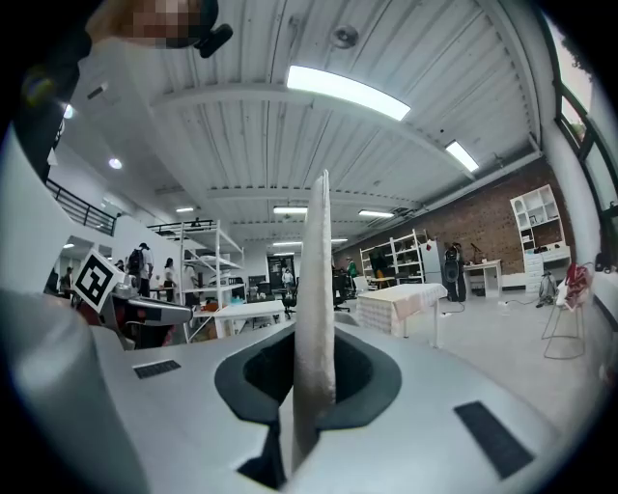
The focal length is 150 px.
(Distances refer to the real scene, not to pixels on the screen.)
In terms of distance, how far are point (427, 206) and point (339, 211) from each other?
2676 millimetres

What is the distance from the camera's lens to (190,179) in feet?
6.262

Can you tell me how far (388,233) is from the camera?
213.96 inches

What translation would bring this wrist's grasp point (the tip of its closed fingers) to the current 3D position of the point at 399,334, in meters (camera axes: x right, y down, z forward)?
(0.749, 0.690, 0.959)

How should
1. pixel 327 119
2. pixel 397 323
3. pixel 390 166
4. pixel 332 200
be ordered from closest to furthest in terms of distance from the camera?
pixel 397 323 → pixel 327 119 → pixel 390 166 → pixel 332 200

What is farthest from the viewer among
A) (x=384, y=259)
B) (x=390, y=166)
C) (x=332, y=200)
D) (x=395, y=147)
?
(x=384, y=259)

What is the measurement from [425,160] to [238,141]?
10.793ft

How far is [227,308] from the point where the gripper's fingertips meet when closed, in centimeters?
212.8

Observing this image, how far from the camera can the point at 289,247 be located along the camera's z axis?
19.847 ft

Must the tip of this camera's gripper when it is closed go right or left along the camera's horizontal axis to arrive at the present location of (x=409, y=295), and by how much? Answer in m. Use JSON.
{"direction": "right", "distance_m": 0.913}

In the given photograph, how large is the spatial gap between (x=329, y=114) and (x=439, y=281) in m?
4.354

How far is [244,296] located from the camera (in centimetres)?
358.7

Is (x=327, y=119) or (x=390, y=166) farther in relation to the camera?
(x=390, y=166)

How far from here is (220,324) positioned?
1388 mm

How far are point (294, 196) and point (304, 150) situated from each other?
1.081m

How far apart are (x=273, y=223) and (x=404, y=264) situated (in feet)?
14.574

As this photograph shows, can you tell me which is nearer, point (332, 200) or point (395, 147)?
point (395, 147)

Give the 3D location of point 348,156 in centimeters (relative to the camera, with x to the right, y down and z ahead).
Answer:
(57.2, -155.8, 219.4)

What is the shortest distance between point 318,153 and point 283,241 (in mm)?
4070

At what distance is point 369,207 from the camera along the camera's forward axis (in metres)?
4.198

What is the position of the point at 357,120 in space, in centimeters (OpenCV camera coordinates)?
(56.6, -167.6, 149.2)

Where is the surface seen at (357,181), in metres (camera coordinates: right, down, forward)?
(0.949, -1.465, 2.949)

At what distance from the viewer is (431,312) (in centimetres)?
245.8

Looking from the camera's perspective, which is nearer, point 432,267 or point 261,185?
point 261,185

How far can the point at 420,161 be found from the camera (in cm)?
223.9

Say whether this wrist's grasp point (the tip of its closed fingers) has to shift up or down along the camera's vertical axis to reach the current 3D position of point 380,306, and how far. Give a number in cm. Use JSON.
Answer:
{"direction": "down", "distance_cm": 49.4}

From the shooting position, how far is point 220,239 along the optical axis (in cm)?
233.6
